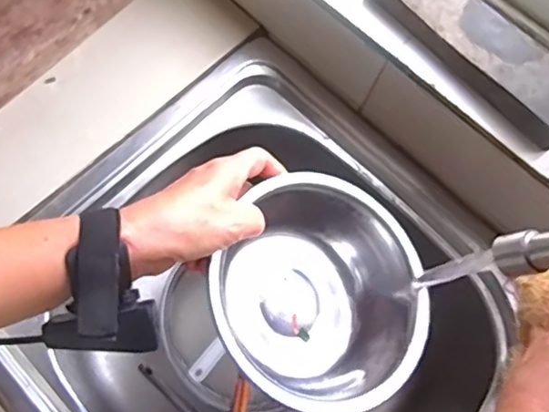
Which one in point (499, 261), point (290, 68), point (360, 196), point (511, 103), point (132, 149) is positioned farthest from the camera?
point (290, 68)

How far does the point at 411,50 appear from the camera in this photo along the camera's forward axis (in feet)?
1.743

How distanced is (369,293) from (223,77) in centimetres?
26.8

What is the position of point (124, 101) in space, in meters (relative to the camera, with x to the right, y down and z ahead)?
(-0.150, -0.104, 0.574)

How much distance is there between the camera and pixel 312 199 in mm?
453

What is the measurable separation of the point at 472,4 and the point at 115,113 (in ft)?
1.114

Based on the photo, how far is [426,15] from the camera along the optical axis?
1.687ft

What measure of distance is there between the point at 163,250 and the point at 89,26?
1.072ft

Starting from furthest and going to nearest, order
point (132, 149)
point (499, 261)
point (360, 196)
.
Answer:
point (132, 149)
point (360, 196)
point (499, 261)

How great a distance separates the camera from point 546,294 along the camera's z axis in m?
0.474

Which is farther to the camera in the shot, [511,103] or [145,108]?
[145,108]

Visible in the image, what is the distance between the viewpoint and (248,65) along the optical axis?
61.8 cm

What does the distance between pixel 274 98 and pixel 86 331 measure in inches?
14.41

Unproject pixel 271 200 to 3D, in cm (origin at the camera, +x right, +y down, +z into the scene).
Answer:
(-0.3, -0.5, 44.1)

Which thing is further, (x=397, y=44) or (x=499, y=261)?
(x=397, y=44)

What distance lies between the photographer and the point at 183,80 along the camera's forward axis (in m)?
0.596

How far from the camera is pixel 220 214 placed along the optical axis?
37.8 cm

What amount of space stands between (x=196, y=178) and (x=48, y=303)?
0.391 ft

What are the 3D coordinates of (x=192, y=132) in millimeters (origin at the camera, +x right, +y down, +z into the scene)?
(-83, -74, 590)

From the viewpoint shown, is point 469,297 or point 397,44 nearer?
point 397,44

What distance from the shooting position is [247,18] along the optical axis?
641 mm

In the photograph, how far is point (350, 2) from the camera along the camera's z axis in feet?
1.797

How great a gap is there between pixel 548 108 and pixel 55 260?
1.307 ft
